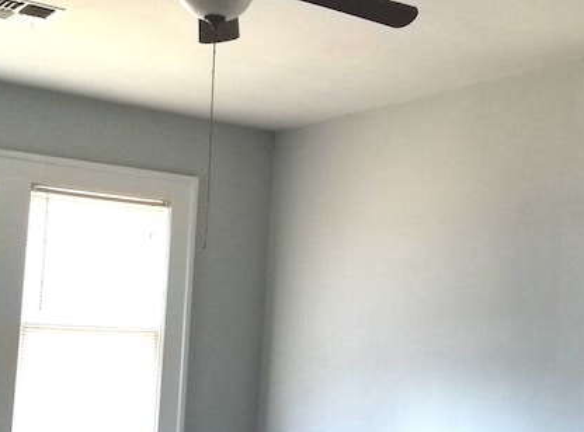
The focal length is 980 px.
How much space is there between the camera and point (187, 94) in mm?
4654

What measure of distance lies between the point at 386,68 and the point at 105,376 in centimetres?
202

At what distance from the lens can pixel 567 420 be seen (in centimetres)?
358

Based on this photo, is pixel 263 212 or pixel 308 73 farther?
pixel 263 212

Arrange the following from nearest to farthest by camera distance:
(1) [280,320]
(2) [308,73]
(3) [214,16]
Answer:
(3) [214,16], (2) [308,73], (1) [280,320]

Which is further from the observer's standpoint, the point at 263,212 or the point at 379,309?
the point at 263,212

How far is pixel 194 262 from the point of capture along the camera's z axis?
5051 millimetres

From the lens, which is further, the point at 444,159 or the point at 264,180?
the point at 264,180

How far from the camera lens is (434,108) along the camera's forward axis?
14.3 ft

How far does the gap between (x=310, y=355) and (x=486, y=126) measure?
1.53m

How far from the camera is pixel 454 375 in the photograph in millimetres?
4071

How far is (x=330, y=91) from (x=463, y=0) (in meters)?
1.32

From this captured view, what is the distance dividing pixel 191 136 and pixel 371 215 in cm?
109

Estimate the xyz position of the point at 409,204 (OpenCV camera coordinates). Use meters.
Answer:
(0.53, -0.05, 4.43)

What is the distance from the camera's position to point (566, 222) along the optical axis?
3.69 meters

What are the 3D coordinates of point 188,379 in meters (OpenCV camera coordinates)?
(-0.52, 0.83, 4.98)

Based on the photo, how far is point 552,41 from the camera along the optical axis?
355 centimetres

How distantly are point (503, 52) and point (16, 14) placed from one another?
180 centimetres

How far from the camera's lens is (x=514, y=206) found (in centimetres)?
391

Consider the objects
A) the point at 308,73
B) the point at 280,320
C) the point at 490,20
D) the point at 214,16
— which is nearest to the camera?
the point at 214,16

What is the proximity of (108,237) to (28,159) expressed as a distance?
1.76 ft

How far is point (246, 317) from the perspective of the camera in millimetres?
5221

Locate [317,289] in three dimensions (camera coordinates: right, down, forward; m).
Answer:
(0.13, 0.37, 4.93)
